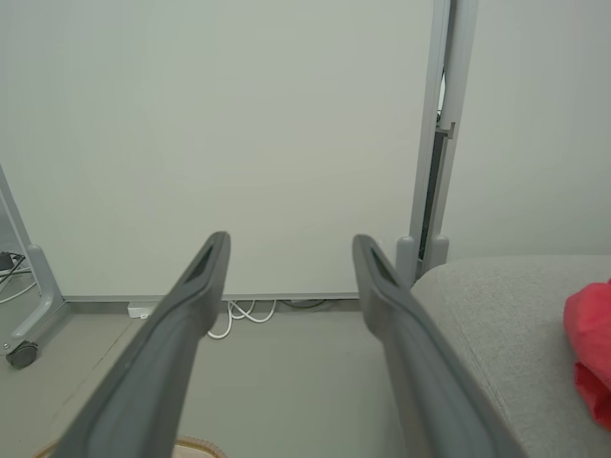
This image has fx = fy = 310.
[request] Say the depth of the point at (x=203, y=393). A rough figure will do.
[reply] Roughly 66 centimetres.
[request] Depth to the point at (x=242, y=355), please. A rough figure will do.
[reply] The point at (x=242, y=355) sits about 75 centimetres away.
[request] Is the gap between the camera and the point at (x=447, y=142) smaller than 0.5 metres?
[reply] no
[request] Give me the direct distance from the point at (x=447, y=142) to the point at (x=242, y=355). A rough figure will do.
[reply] Around 67 centimetres.
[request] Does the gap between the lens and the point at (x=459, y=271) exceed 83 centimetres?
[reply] no
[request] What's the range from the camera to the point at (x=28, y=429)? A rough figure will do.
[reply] It's about 58 centimetres away.
